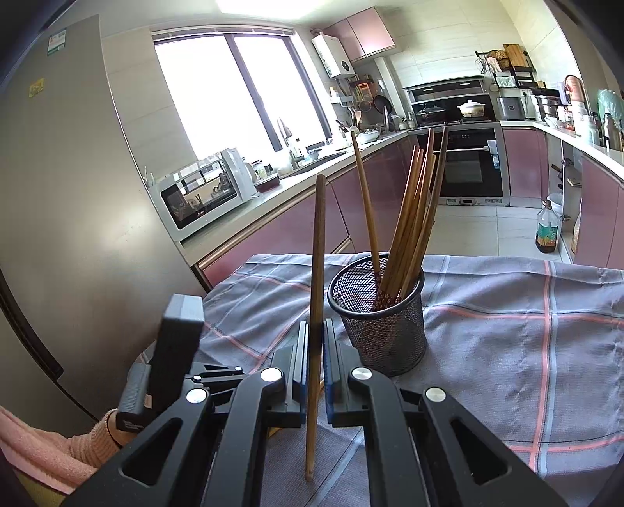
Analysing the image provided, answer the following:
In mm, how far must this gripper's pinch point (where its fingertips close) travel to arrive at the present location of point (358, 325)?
77

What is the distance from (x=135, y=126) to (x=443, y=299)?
4.775 feet

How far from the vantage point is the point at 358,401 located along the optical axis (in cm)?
7.0

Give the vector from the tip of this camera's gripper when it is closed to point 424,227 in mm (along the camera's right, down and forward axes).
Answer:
(90, -71, 51)

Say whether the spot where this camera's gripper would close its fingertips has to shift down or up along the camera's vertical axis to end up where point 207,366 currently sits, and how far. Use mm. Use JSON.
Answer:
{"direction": "down", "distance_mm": 67}

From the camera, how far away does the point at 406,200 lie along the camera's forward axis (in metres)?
0.204

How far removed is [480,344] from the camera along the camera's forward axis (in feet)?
0.654

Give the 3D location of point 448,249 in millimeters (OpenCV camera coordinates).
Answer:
(974, -152, 1528)

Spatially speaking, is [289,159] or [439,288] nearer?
[439,288]

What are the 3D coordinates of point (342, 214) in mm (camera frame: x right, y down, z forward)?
(147, -279, 1182)

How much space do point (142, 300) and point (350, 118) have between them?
235.9cm

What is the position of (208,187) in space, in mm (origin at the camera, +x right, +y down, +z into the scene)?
(-412, -325, 835)

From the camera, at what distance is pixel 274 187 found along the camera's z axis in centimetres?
111.0

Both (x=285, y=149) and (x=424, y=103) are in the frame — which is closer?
(x=285, y=149)

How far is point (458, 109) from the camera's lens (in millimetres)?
1588

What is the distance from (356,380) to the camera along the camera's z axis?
76 mm

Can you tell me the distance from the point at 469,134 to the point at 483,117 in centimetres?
29.5

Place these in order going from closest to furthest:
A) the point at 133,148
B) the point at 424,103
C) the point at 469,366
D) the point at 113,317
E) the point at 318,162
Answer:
1. the point at 469,366
2. the point at 113,317
3. the point at 133,148
4. the point at 318,162
5. the point at 424,103

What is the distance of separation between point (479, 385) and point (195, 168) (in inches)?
39.22

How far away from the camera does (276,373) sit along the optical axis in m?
0.080

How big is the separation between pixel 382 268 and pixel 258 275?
332mm

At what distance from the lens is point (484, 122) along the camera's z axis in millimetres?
1342

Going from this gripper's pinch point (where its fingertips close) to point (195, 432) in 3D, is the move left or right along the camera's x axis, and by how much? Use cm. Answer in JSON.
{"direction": "left", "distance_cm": 3.5}

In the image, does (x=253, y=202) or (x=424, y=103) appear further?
(x=424, y=103)

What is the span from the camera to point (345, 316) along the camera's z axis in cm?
19.1

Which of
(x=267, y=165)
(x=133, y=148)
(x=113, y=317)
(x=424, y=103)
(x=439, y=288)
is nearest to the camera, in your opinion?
(x=439, y=288)

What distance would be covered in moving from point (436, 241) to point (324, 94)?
1.724m
